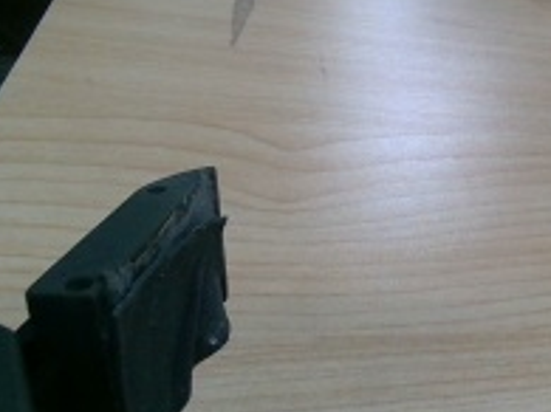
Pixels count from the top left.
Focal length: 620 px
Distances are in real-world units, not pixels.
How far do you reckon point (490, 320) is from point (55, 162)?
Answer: about 5.0 inches
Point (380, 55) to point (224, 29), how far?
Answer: about 2.5 inches
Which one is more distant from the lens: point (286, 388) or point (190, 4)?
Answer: point (190, 4)
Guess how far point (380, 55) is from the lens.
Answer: about 9.8 inches
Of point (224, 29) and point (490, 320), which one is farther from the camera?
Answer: point (224, 29)
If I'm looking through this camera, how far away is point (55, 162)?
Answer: about 7.3 inches
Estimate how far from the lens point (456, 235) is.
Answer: about 6.8 inches
